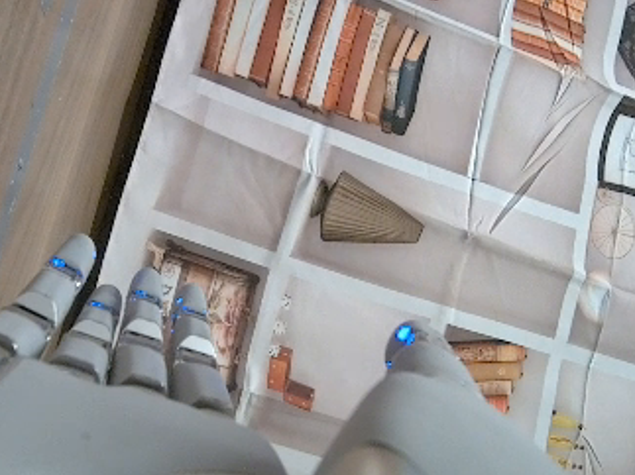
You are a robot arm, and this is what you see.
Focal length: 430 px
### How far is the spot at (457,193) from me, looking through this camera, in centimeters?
About 56.9 cm.

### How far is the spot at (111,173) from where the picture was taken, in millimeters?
Around 432 mm.

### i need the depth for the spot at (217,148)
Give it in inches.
18.8 in from the camera.

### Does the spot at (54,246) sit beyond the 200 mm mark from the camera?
yes

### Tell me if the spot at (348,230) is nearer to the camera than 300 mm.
no

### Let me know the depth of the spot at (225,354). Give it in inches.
17.9 in or so.

